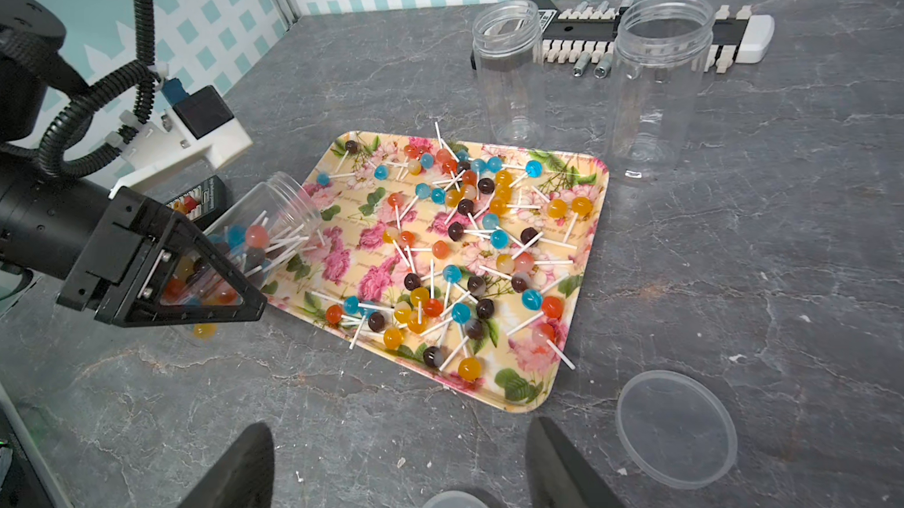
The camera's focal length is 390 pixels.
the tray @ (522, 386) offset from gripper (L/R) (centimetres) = right by 8.3
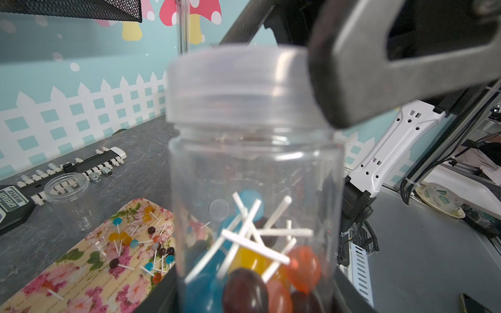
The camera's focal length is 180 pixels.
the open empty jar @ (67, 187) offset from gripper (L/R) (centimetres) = left by 31.2
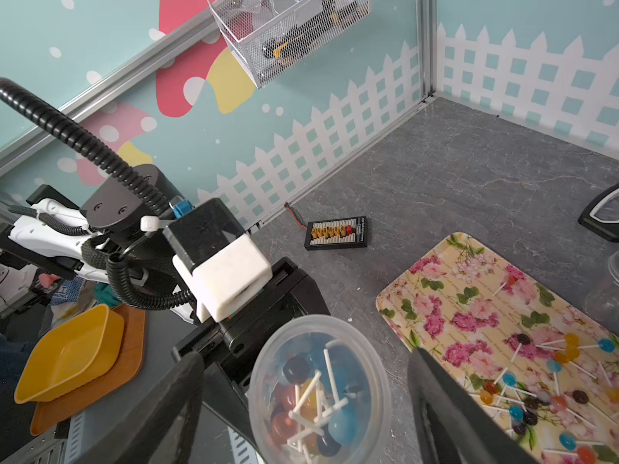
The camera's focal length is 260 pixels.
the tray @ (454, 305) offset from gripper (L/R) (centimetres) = right by 25.2
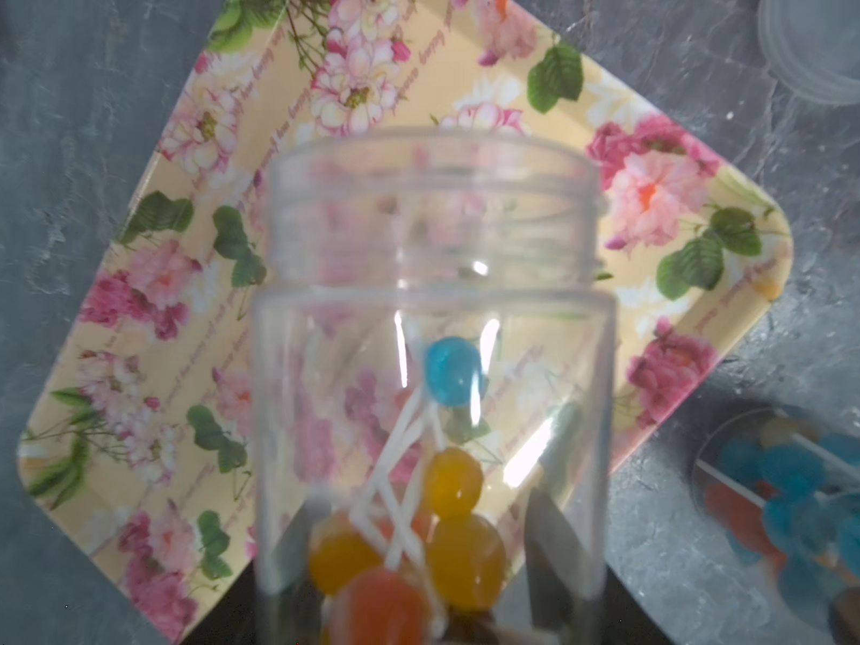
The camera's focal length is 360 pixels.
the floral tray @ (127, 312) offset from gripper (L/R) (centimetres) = left by 14.6
